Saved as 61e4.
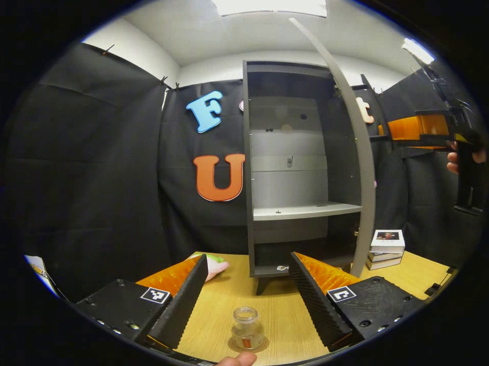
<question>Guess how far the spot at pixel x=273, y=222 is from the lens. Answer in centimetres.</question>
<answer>65.7 cm</answer>
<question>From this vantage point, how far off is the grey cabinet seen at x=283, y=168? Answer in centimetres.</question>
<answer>66.7 cm</answer>
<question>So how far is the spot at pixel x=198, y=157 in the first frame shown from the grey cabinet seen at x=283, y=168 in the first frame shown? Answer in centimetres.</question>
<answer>48.8 cm</answer>
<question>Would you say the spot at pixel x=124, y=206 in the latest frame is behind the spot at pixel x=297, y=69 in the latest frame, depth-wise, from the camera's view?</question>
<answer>Yes</answer>
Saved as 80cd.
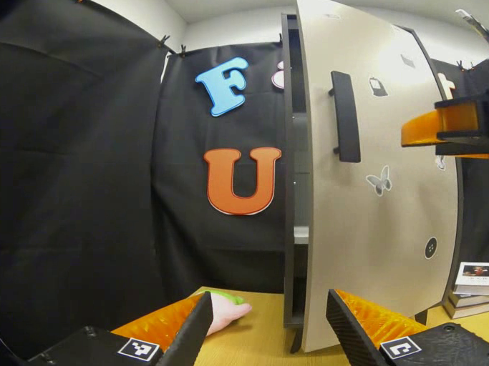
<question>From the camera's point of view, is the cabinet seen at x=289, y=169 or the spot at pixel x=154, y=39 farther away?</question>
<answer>The spot at pixel x=154, y=39</answer>
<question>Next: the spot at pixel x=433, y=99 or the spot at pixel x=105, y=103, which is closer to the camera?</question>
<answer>The spot at pixel x=433, y=99</answer>
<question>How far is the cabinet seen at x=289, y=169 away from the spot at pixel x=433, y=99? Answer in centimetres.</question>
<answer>34.0 cm</answer>
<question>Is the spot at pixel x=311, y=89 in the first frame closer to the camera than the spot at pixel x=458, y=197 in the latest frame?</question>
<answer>No</answer>
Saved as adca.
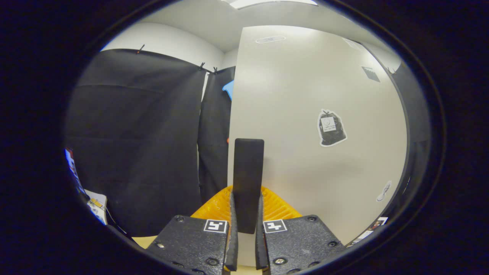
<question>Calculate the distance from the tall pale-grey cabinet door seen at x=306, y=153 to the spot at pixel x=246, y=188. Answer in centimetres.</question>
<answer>9.6 cm</answer>
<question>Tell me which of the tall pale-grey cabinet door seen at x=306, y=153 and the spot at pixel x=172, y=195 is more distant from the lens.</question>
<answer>The spot at pixel x=172, y=195</answer>
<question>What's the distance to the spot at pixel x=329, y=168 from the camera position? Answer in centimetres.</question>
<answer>13.9 cm</answer>
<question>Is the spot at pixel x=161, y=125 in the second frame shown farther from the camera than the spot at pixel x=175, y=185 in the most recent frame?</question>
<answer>Yes</answer>
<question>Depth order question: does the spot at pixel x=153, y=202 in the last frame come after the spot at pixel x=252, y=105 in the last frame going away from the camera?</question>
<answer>Yes</answer>
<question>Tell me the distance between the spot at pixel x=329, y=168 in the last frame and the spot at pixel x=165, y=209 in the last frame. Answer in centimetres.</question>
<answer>98.3 cm</answer>
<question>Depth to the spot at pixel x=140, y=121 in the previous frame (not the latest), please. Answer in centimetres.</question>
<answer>83.8 cm</answer>
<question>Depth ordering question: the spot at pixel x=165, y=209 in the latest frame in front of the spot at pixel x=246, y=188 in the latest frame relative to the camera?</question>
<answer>No</answer>
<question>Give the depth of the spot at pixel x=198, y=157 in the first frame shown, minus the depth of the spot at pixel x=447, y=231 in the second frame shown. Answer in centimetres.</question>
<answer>61.0 cm</answer>
